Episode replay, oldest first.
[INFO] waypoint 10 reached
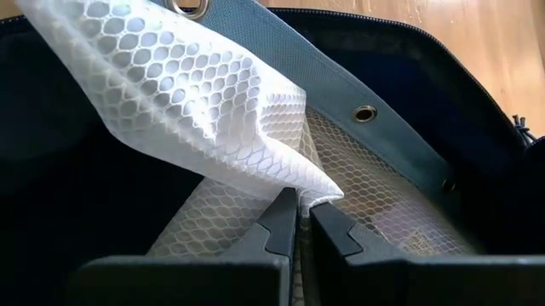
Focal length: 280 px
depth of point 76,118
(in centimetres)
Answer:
12.7 cm
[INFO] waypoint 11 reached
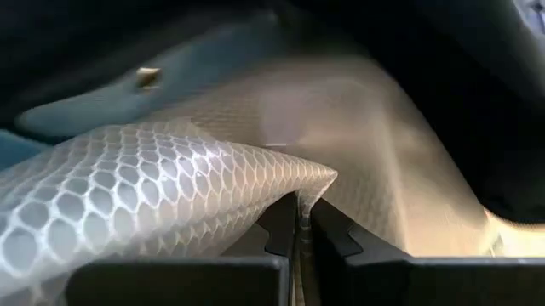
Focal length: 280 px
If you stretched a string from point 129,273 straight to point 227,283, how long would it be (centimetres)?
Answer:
1.2 cm
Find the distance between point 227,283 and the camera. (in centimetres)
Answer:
3.4 cm
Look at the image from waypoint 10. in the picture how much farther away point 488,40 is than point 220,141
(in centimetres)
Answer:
21.5 cm
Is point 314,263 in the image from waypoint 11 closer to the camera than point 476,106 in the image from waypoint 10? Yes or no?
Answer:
yes
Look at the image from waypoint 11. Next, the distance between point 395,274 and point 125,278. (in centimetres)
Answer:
3.6 cm
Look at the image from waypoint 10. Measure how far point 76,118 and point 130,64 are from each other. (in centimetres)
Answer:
7.5 cm
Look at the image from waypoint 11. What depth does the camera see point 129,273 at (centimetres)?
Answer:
3.4 cm
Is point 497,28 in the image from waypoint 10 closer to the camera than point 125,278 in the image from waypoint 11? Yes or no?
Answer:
no
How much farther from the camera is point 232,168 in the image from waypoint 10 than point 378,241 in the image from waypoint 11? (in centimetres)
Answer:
2.4 cm
